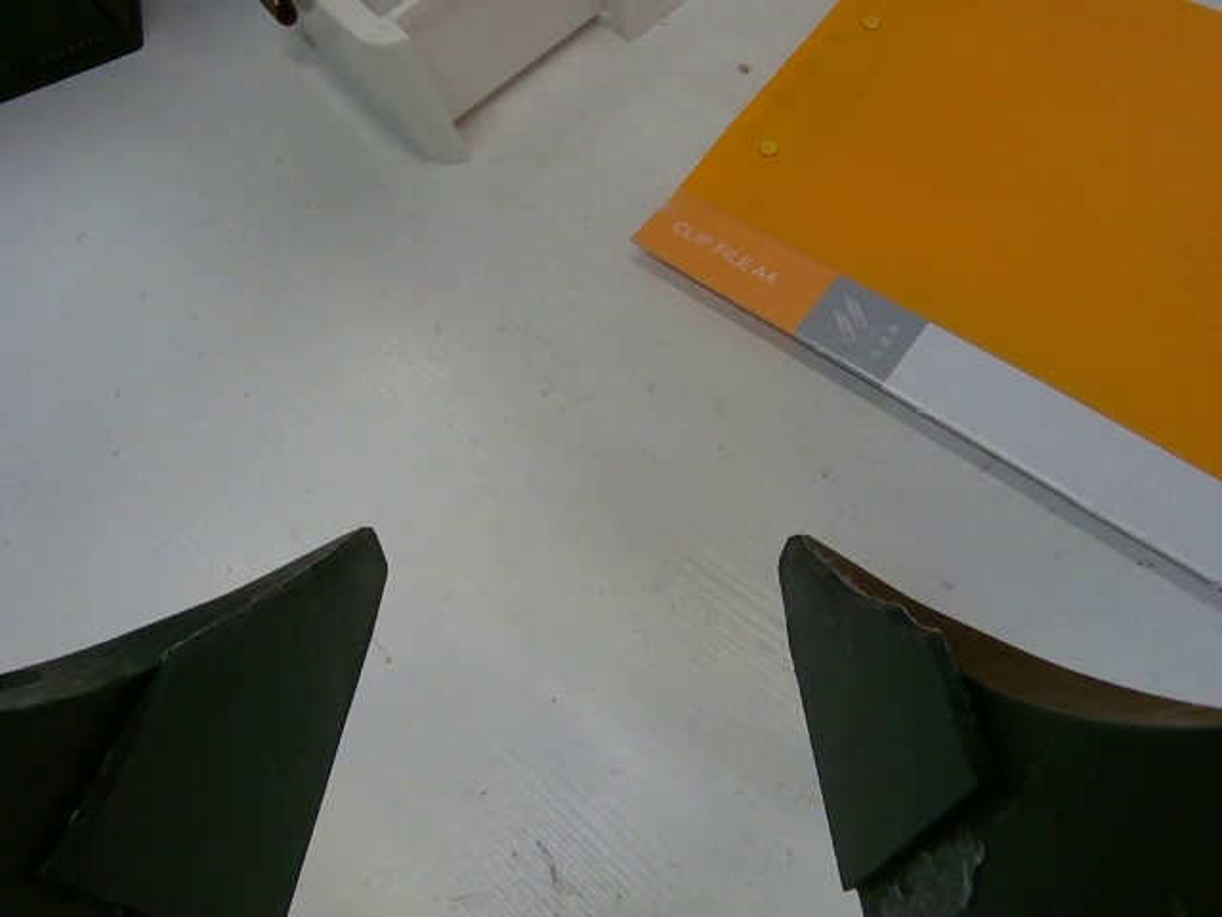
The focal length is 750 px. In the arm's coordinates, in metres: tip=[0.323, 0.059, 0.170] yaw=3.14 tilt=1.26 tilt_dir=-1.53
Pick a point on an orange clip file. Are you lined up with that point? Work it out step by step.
Orange clip file: at (1032, 172)
Spot straight below the gripper: (654, 655)
Offset right in the image: about 0.168 m
Offset up in the image: about 0.197 m
Image right, in the arm's axes = (cos(yaw), sin(yaw)) = (cos(3.14), sin(3.14)) = (-1.000, 0.002)
Image up, in the arm's axes = (-sin(yaw), cos(yaw)) = (-0.002, -1.000)
Move = offset right * image right + offset up * image up = 0.168 * (-1.000, 0.002) + 0.197 * (-0.002, -1.000) = (-0.168, -0.197) m
New position = tip + move = (0.323, 0.059) + (-0.168, -0.197) = (0.155, -0.138) m
Length of the move = sqrt((-0.168)^2 + (-0.197)^2) = 0.259 m
Lined up (within 0.02 m)? 0.259 >= 0.02, so no
